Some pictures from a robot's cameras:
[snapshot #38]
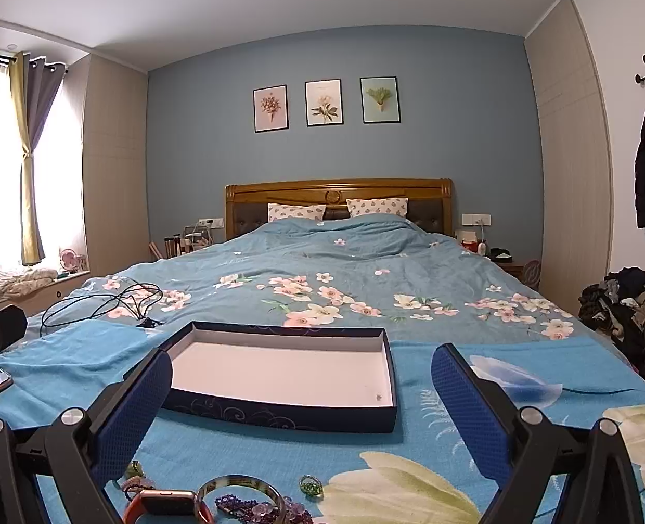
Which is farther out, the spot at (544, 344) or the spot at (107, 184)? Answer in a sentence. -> In this photo, of the spot at (544, 344) and the spot at (107, 184), the more distant one is the spot at (107, 184).
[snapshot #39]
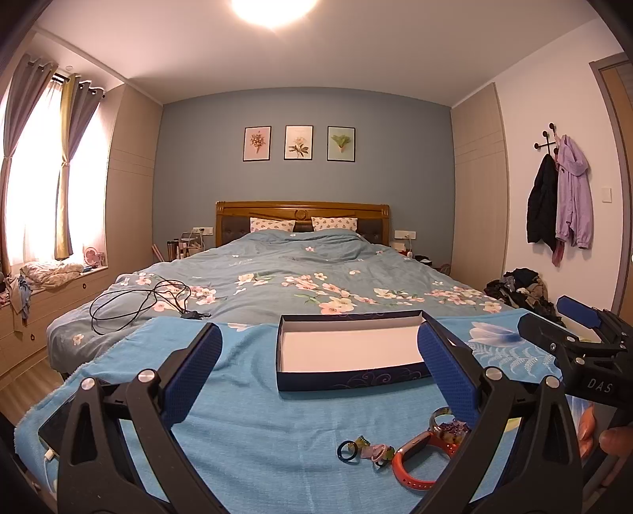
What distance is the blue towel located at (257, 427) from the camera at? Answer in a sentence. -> In this image, the depth of the blue towel located at (257, 427) is roughly 20.9 cm.
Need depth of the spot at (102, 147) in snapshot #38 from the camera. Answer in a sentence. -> Measured from the camera, the spot at (102, 147) in snapshot #38 is 212.9 cm away.
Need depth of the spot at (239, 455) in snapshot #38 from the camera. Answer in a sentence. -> Looking through the camera, the spot at (239, 455) in snapshot #38 is about 24.1 cm away.
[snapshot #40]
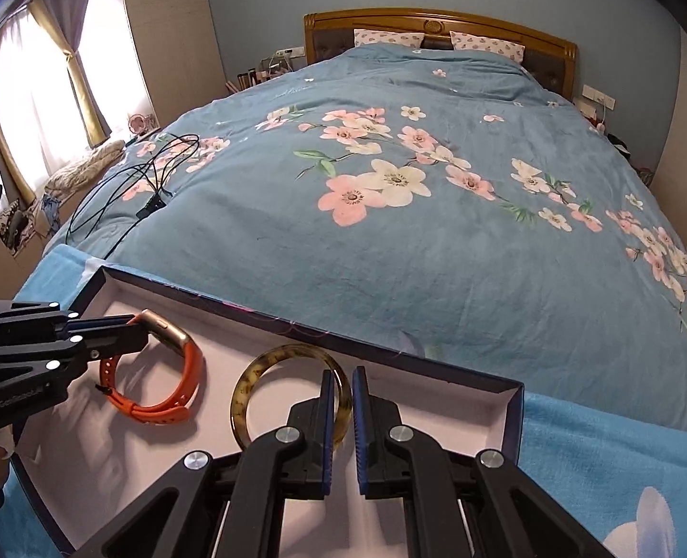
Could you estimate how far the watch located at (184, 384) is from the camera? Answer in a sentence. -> The z-distance from the camera to the watch located at (184, 384) is 13.1 cm.
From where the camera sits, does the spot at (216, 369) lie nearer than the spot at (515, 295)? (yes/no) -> yes
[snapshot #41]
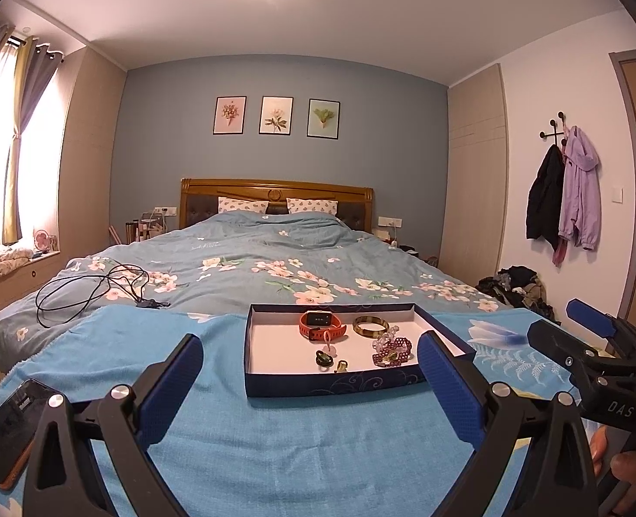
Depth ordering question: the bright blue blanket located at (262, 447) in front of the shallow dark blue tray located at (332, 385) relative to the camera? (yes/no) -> yes
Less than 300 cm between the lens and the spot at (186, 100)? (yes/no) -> yes
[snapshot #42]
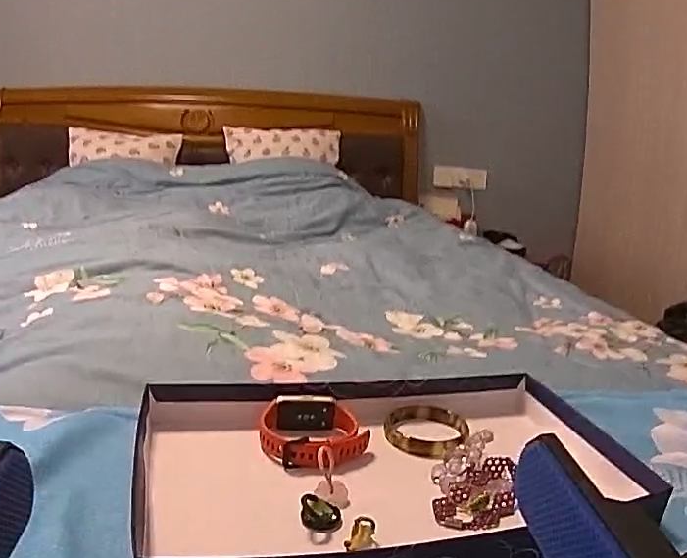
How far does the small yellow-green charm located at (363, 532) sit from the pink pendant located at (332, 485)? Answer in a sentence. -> The direct distance between the pink pendant located at (332, 485) and the small yellow-green charm located at (363, 532) works out to 4.9 cm.
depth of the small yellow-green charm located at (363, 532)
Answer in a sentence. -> In camera coordinates, the small yellow-green charm located at (363, 532) has a depth of 29.0 cm.
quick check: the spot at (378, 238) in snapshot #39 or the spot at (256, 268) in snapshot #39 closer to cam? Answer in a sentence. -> Of the spot at (378, 238) in snapshot #39 and the spot at (256, 268) in snapshot #39, nearest the camera position is the spot at (256, 268) in snapshot #39.
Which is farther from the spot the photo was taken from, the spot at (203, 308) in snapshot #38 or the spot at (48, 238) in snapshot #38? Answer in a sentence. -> Given the spot at (203, 308) in snapshot #38 and the spot at (48, 238) in snapshot #38, the farther one from the lens is the spot at (48, 238) in snapshot #38.
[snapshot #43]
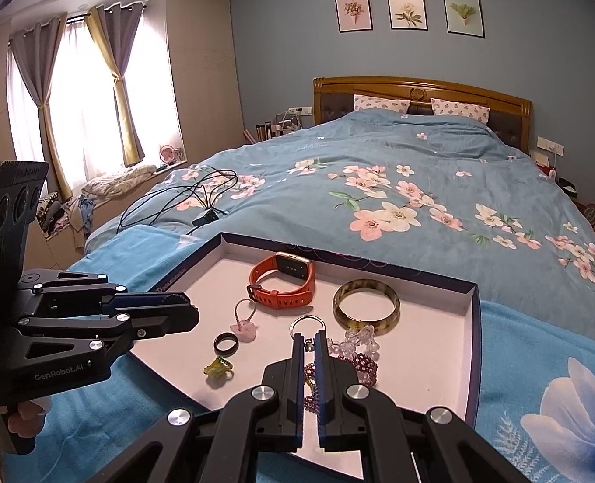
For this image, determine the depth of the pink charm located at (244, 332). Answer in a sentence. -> From the viewpoint of this photo, the pink charm located at (244, 332) is 22.0 cm away.
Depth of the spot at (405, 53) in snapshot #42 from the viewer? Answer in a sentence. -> The estimated depth of the spot at (405, 53) in snapshot #42 from the camera is 244.5 cm.
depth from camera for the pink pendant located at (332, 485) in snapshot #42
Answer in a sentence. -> The estimated depth of the pink pendant located at (332, 485) in snapshot #42 from the camera is 33.4 cm.
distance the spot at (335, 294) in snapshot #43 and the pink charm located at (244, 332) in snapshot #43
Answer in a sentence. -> The vector from the spot at (335, 294) in snapshot #43 to the pink charm located at (244, 332) in snapshot #43 has a length of 9.1 cm.
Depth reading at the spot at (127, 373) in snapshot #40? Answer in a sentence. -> As far as I can tell, the spot at (127, 373) in snapshot #40 is 15.0 cm from the camera.
